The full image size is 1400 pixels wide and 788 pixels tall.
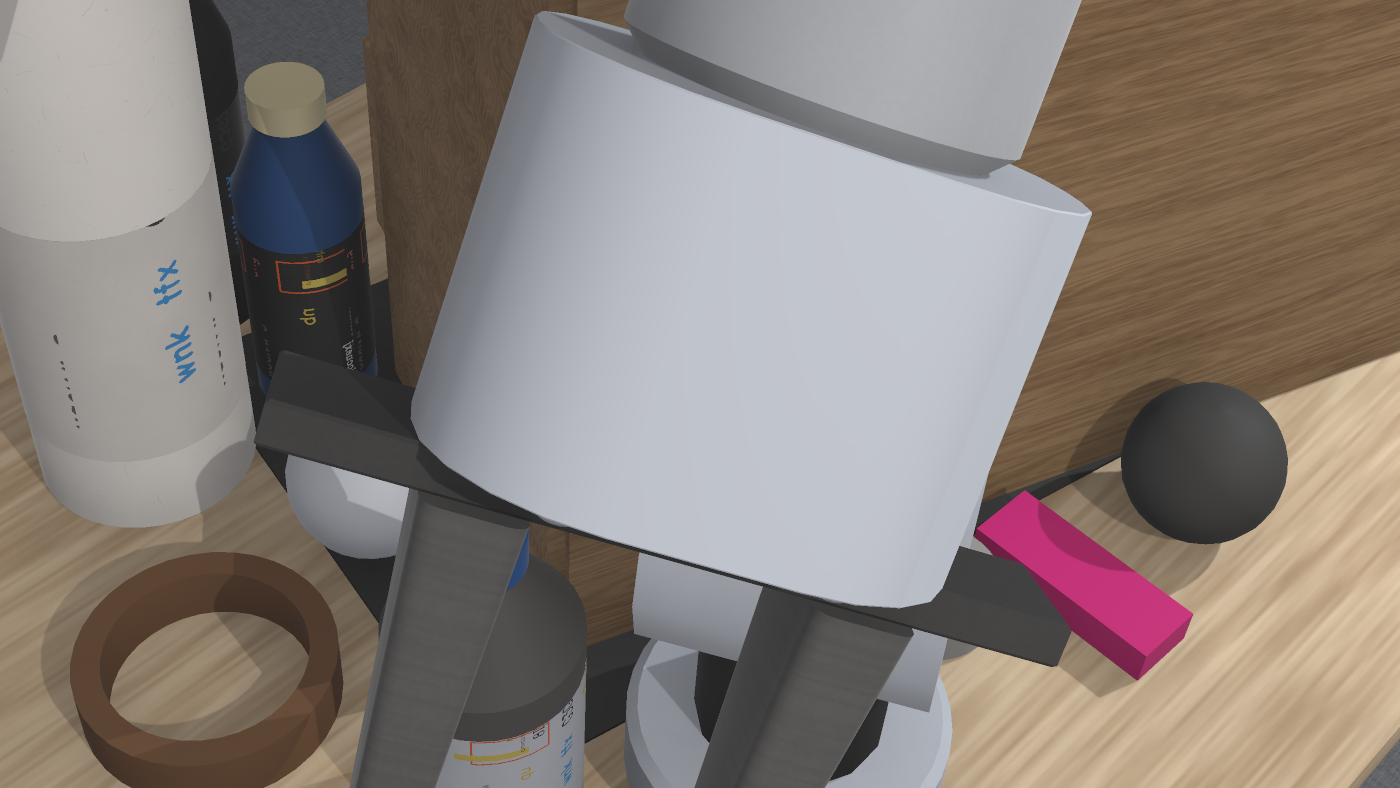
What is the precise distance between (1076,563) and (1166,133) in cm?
18.2

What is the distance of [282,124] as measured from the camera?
0.744 m

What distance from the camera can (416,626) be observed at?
0.237 metres

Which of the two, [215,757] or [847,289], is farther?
[215,757]

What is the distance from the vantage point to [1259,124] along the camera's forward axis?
73.7cm

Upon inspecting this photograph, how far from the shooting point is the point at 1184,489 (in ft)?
2.571

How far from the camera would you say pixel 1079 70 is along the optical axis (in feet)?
2.189

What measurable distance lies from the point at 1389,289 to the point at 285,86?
48.1cm

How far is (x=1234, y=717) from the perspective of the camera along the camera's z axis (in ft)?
2.511

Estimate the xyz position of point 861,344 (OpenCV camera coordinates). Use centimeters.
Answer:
(1.8, -0.5, 21.9)

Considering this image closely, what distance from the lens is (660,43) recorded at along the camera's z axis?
22.1 centimetres

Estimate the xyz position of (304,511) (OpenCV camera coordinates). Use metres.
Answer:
(-0.152, 0.045, 0.759)

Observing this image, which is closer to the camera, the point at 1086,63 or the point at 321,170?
the point at 1086,63

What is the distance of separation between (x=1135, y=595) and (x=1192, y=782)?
79mm

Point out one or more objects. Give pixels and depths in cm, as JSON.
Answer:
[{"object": "ball", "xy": [1204, 463], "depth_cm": 77.9}, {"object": "block", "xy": [1088, 585], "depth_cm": 78.6}]

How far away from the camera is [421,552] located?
0.233 m

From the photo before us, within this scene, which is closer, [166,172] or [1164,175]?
[166,172]

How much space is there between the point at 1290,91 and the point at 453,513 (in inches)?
22.54
